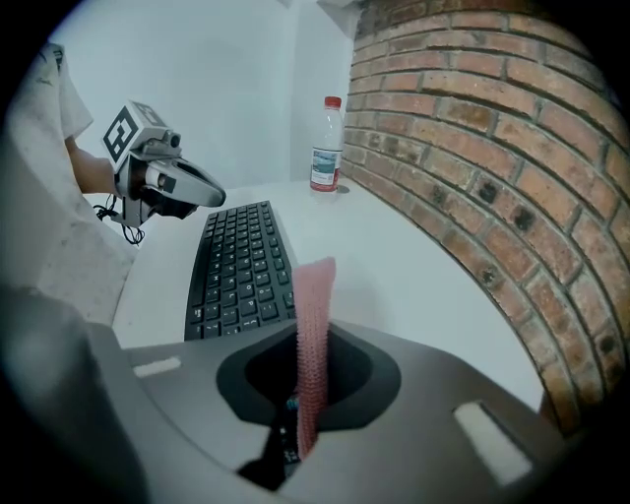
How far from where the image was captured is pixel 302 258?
0.22 metres

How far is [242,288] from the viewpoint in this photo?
0.480 ft

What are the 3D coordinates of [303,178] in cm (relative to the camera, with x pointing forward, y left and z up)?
(58.5, 5.1, 28.7)

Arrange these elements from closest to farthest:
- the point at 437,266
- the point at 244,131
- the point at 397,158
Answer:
1. the point at 437,266
2. the point at 397,158
3. the point at 244,131

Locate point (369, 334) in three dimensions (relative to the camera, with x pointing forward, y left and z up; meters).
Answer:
(0.080, -0.033, -0.053)

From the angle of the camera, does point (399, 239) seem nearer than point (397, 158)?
Yes

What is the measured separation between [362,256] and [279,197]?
259 millimetres

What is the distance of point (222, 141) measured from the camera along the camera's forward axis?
40.9 centimetres

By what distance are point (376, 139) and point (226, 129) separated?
49.2cm

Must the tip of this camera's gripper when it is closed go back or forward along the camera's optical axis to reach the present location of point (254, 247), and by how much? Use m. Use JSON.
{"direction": "forward", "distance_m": 0.084}

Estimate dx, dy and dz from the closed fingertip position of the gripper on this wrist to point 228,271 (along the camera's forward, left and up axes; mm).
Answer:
(55, 97, 25)

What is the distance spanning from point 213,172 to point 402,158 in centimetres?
63.0

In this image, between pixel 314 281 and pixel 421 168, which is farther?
pixel 421 168

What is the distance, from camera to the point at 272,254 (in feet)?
0.60

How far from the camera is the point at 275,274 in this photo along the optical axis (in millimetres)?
165

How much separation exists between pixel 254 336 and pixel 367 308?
14.1 cm

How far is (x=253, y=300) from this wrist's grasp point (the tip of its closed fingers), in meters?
0.06

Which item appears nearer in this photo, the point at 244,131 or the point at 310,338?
the point at 310,338

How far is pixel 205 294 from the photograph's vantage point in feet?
0.45

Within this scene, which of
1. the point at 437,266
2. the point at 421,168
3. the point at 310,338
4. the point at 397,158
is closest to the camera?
the point at 310,338

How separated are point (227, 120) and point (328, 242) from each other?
54.2 cm

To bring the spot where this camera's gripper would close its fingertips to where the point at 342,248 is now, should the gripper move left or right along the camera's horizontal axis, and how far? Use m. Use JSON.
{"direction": "right", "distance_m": 0.050}

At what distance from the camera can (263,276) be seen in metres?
0.16

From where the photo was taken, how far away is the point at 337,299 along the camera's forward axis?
0.18 m

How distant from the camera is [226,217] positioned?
24.8 centimetres

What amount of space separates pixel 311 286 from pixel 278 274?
8.4 cm

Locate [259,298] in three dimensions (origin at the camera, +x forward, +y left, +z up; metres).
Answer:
(0.139, 0.057, -0.051)
